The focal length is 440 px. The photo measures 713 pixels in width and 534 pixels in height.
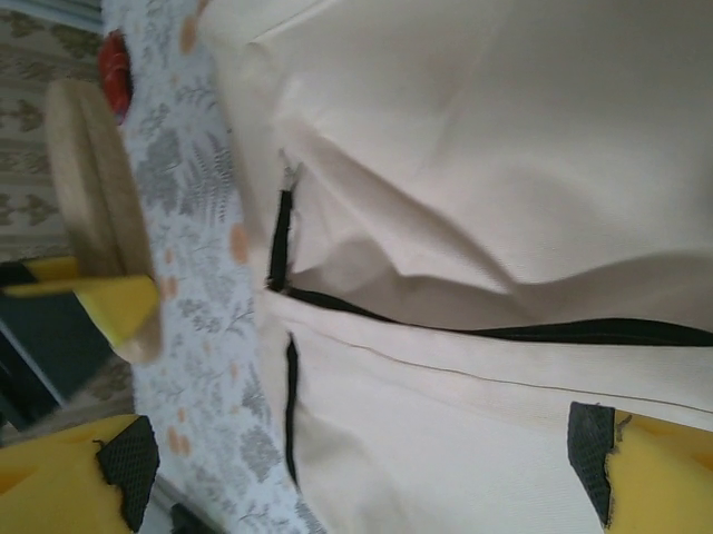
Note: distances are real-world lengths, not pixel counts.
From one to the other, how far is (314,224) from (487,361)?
4.45 inches

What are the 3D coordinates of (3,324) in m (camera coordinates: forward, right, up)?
(0.190, -0.157, -0.026)

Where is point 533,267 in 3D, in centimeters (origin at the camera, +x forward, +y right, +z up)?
(14.9, 5.9, 0.0)

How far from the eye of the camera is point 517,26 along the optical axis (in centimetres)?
14.3

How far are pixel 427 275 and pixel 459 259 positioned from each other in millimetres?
18

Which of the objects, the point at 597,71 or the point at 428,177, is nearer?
the point at 597,71

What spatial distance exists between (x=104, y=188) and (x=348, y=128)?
0.132 meters

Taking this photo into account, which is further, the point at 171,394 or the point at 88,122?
the point at 171,394

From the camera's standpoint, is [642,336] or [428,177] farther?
[428,177]

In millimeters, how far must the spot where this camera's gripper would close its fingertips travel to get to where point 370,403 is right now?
143

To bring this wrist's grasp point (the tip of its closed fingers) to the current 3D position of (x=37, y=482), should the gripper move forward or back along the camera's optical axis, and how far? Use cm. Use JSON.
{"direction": "back", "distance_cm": 2.8}

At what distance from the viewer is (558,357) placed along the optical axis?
0.138 metres

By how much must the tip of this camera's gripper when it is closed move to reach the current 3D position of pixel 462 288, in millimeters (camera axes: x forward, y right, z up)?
(73, 38, 27)

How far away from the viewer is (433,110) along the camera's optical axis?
0.526ft

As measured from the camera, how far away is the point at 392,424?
0.224 meters

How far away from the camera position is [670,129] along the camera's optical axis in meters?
0.126

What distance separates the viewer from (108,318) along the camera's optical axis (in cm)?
21.4

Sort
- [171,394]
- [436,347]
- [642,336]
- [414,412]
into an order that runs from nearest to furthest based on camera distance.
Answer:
[642,336]
[436,347]
[414,412]
[171,394]

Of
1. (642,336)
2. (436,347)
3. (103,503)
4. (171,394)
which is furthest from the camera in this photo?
(171,394)

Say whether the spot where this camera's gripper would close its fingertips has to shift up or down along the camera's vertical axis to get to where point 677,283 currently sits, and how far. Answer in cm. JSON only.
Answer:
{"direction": "up", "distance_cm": 3.1}

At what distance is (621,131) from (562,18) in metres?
0.040

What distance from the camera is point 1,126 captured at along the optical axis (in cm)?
62.7

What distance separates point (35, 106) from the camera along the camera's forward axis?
656 mm

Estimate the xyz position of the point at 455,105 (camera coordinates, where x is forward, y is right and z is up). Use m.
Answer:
(0.155, 0.034, 0.058)

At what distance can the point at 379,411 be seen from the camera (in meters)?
0.228

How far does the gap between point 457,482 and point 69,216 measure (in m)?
0.237

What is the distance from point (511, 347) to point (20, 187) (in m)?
0.761
